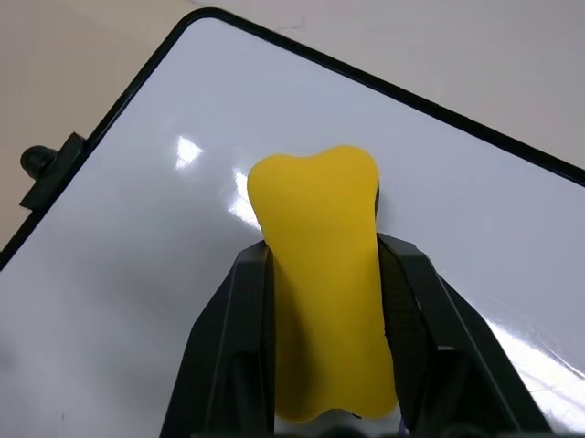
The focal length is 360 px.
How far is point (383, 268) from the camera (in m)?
0.088
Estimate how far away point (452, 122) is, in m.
0.118
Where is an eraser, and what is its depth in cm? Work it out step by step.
Position in the image: (324, 284)
Edge pixels: (311, 156), (331, 408)
Apparent span = sqrt((331 - 311)**2 + (408 - 156)**2) = 253 px
Physical span ~ 6.7 cm
Distance from the camera = focal length * physical span / apparent span = 360 * 6.7 / 253 = 9.5 cm
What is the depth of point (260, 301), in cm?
6.9
